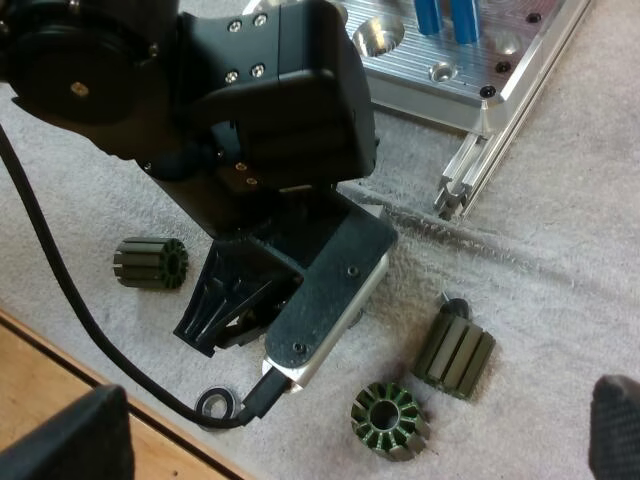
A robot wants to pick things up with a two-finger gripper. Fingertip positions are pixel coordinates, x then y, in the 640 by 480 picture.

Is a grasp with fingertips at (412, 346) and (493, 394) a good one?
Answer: Yes

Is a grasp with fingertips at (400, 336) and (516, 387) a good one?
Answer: Yes

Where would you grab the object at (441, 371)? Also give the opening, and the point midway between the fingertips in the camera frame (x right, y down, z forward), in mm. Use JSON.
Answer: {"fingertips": [[411, 341], [503, 382]], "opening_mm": 62, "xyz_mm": [81, 71, 386]}

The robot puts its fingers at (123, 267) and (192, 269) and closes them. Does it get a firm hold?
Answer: No

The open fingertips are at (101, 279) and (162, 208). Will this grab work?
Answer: No

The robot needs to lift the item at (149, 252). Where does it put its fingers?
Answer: [[122, 303], [191, 234]]

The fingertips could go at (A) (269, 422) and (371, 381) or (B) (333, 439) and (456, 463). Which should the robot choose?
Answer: B

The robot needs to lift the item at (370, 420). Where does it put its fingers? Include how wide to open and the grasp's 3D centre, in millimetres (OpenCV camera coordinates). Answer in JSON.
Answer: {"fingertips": [[360, 464], [428, 389]], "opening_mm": 61, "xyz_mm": [42, 109, 376]}

